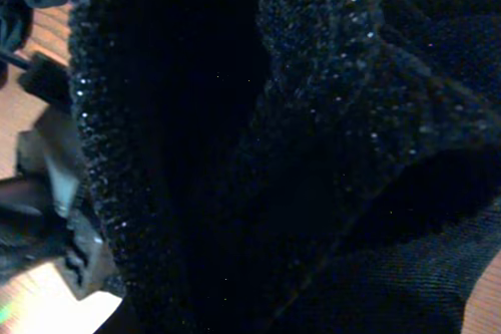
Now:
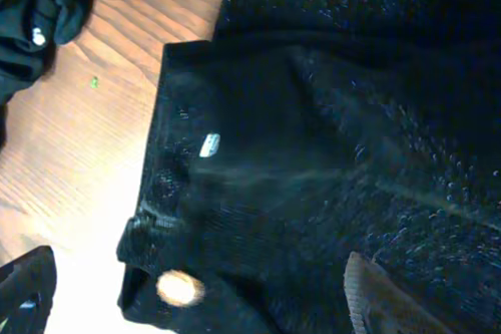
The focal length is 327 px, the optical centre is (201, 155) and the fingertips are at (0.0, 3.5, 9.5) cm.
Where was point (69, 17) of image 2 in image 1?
[10, 28]
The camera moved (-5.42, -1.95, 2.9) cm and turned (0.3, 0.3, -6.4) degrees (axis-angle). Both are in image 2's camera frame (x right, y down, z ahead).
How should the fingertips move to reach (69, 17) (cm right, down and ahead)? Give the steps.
Match in image 1: (10, 28)
Lens distortion: small
Corrected for the turn = (10, 28) rotated by (-0.3, -0.3, 6.4) degrees = (23, 9)
Shift in x = 23 - 69 = -46 px
Pixels from centre = 23 - 201 = -178 px
Depth = (focal length * move right - pixels from centre * move ahead) / shift = (327 * (-5.42) - (-178) * 2.9) / (-46) = (-1772.34 - (-516.2)) / (-46) = -1256.14 / (-46) = 27.3 cm
Right of the camera: about -11.1 cm
Down from the camera: about -11.6 cm
From the fingertips = (right, down, depth) - fingertips = (-11.1, -11.6, 27.3) - (0.0, 3.5, 9.5) = (-11.1, -15.1, 17.8) cm
Would the fingertips close on that exact spot? no
